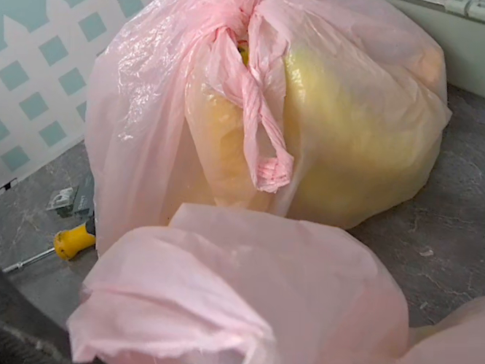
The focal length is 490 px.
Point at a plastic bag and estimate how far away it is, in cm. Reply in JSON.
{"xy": [267, 90], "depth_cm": 29.1}
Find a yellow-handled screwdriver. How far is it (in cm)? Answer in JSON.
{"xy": [73, 241], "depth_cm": 48.6}
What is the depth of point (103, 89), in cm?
36.5
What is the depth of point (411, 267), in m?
0.36
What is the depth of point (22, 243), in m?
0.54
